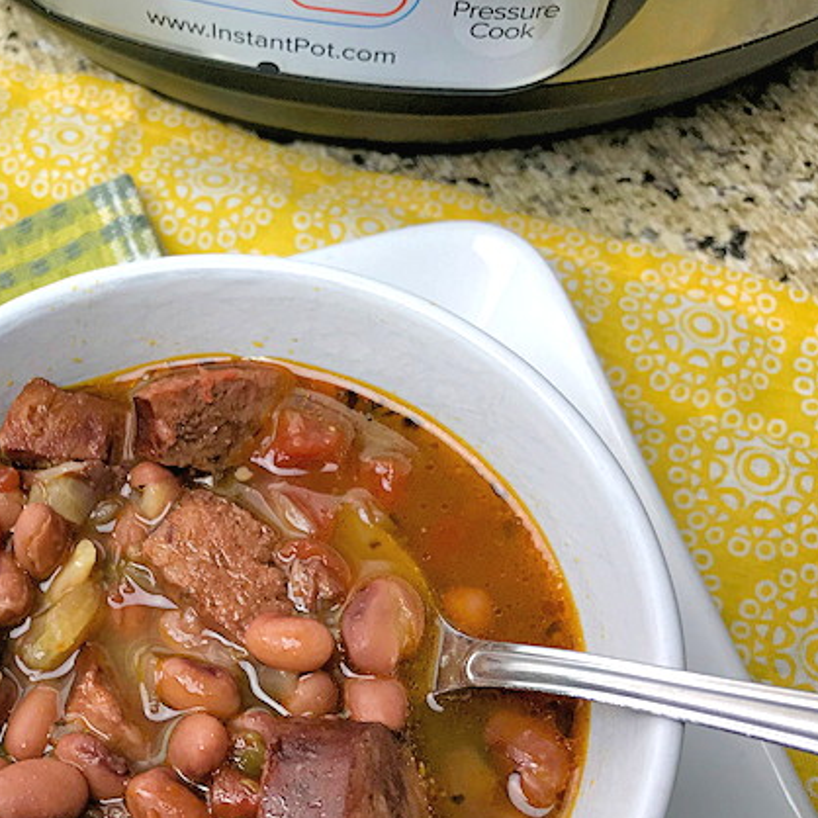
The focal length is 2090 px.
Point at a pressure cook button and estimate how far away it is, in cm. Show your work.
Location: (505, 18)
Endpoints: (449, 16), (564, 20)
Apparent size = √((564 - 449)² + (20 - 16)²) = 115 px
Physical size ≈ 1.8 cm
Distance = focal length × physical size / apparent size = 2090 × 1.8 / 115 = 32.7 cm
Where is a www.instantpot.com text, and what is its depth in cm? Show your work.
Location: (271, 40)
Endpoints: (147, 20), (394, 61)
Apparent size = √((394 - 147)² + (61 - 20)²) = 250 px
Physical size ≈ 4.0 cm
Distance = focal length × physical size / apparent size = 2090 × 4.0 / 250 = 33.4 cm
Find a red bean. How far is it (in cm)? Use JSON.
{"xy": [36, 795], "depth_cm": 27.9}
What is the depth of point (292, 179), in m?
0.40
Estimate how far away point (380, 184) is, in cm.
39.4
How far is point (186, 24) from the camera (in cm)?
34.2
